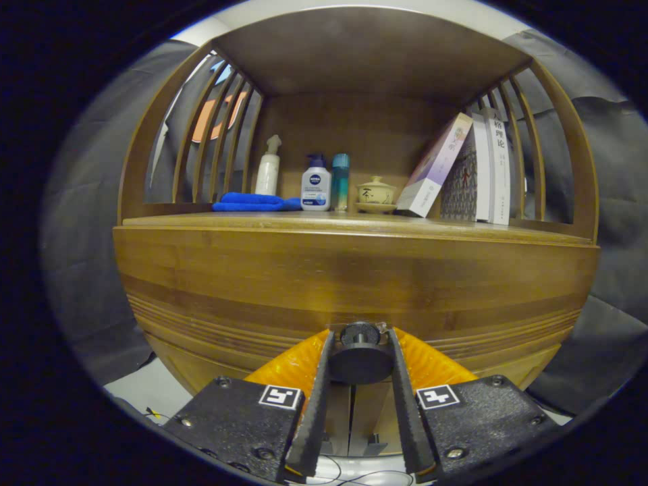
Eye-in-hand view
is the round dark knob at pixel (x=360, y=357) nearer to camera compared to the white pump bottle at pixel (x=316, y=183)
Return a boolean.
True
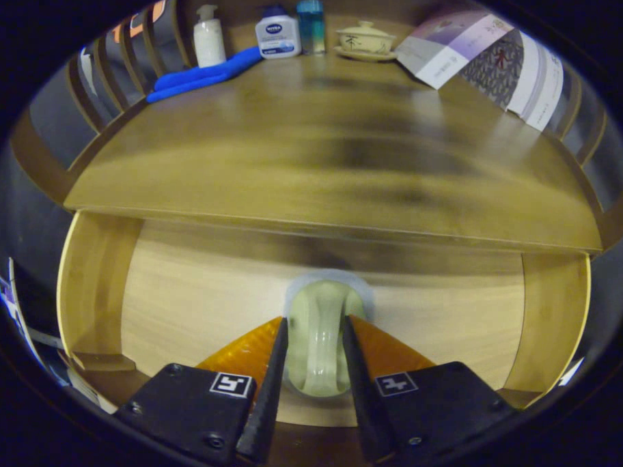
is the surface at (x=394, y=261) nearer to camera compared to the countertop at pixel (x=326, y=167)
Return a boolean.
False
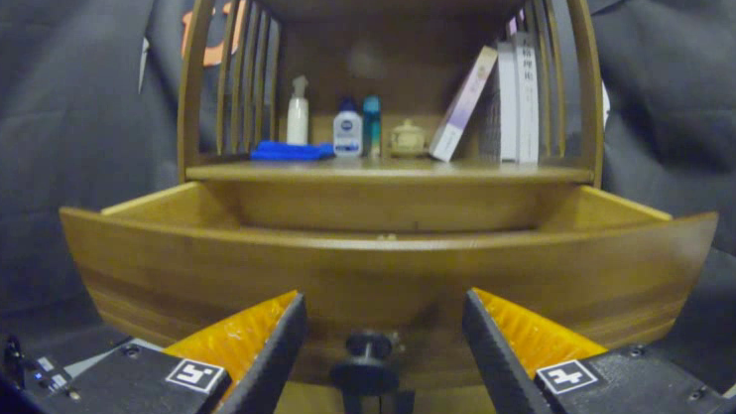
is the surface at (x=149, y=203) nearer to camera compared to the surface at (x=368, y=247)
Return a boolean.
False
